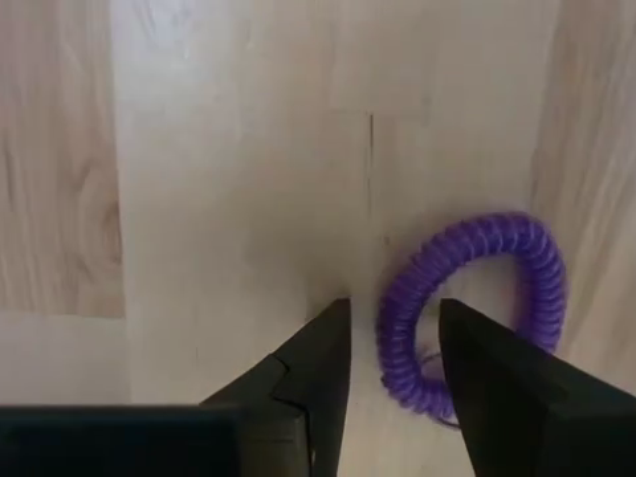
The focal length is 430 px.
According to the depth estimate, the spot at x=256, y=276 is 10 centimeters from the camera.
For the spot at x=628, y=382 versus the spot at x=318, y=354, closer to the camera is the spot at x=318, y=354.
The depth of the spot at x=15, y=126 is 9 centimeters.
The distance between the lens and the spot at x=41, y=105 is 9 centimeters.
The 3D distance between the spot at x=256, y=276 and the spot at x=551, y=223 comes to 7 centimeters.
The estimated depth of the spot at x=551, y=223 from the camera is 10 centimeters.
